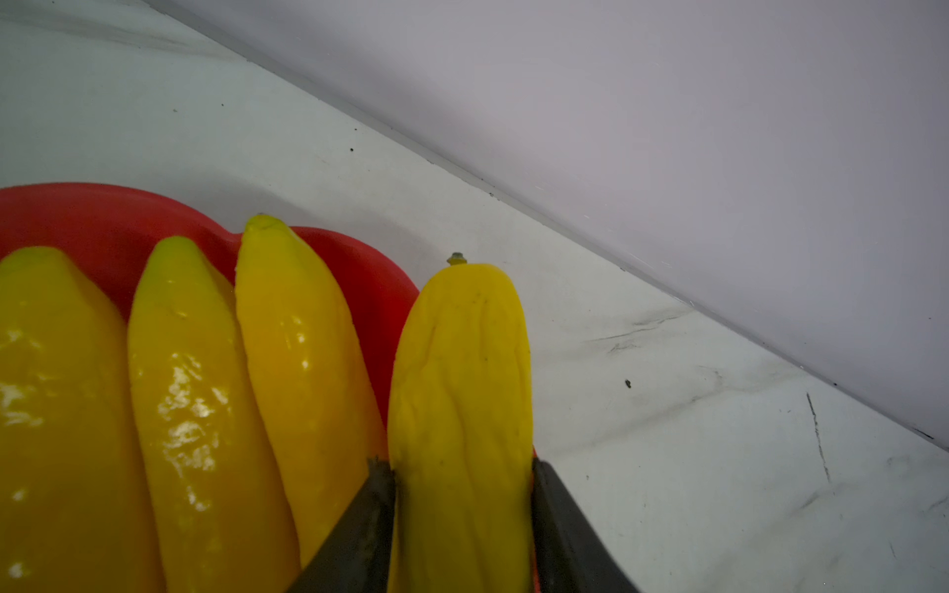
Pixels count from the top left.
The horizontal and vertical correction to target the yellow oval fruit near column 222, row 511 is 3 inches left and 0 inches down.
